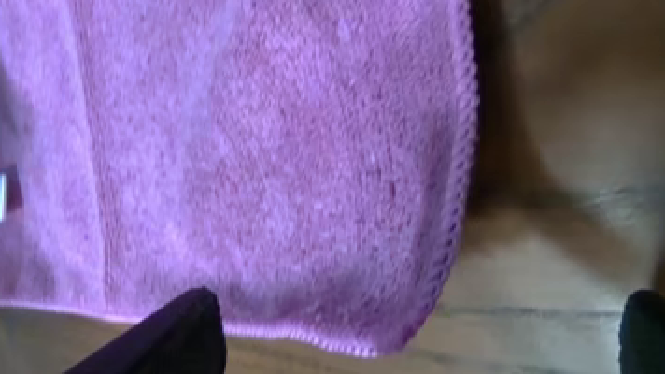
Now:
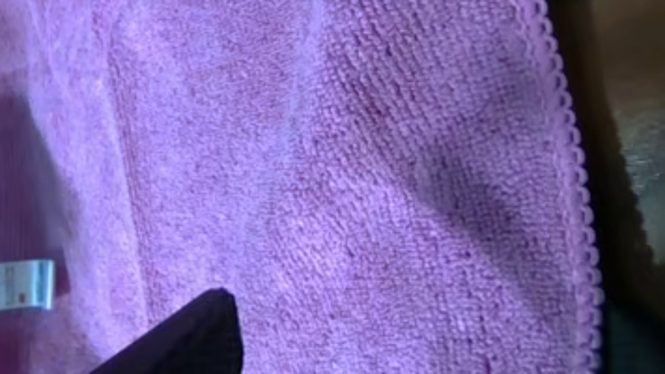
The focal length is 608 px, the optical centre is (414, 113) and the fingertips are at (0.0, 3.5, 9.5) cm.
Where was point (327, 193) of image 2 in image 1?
[263, 53]
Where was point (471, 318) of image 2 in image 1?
[381, 150]
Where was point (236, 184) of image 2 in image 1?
[185, 69]
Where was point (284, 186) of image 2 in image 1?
[227, 51]
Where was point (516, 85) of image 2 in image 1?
out of view
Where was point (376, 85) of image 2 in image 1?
out of view
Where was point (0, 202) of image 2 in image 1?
out of view
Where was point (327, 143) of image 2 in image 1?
[264, 3]
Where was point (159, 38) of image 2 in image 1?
out of view
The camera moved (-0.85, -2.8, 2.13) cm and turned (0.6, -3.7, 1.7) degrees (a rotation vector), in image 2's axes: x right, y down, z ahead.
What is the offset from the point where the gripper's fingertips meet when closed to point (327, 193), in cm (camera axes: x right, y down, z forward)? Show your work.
In image 1: (263, 53)
Lens distortion: small
With the camera's turn undone = (263, 53) rotated by (-0.6, 3.7, -1.7) degrees = (303, 64)
Shift in y = 64 - 193 = -129 px
Pixels from centre = 64 - 113 = -49 px
Depth = (focal length * move down - pixels from centre * move ahead) / shift = (608 * (-2.8) - (-49) * 2.13) / (-129) = (-1702.4 - (-104.37)) / (-129) = -1598.03 / (-129) = 12.4 cm
Right of the camera = (x - centre x) * depth / focal length = (327 - 414) * 12.4 / 608 = -1.8 cm
Down from the camera = (y - centre y) * depth / focal length = (193 - 113) * 12.4 / 608 = 1.6 cm
Offset = (right, down, depth) - fingertips = (-1.8, 1.6, 12.4) - (0.0, 3.5, 9.5) = (-1.8, -1.9, 2.9) cm
If I closed now, would that point be between the fingertips? no
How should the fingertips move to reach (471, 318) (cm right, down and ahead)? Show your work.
In image 1: (381, 150)
Lens distortion: small
With the camera's turn undone = (381, 150) rotated by (-0.6, 3.7, -1.7) degrees = (421, 157)
Shift in y = 157 - 318 = -161 px
Pixels from centre = 157 - 113 = 44 px
Depth = (focal length * move down - pixels from centre * move ahead) / shift = (608 * (-2.8) - 44 * 2.13) / (-161) = (-1702.4 - 93.72) / (-161) = -1796.12 / (-161) = 11.2 cm
Right of the camera = (x - centre x) * depth / focal length = (471 - 414) * 11.2 / 608 = 1.1 cm
Down from the camera = (y - centre y) * depth / focal length = (318 - 113) * 11.2 / 608 = 3.8 cm
Offset = (right, down, depth) - fingertips = (1.1, 3.8, 11.2) - (0.0, 3.5, 9.5) = (1.1, 0.3, 1.7) cm
If I closed now, would that point be between the fingertips? maybe
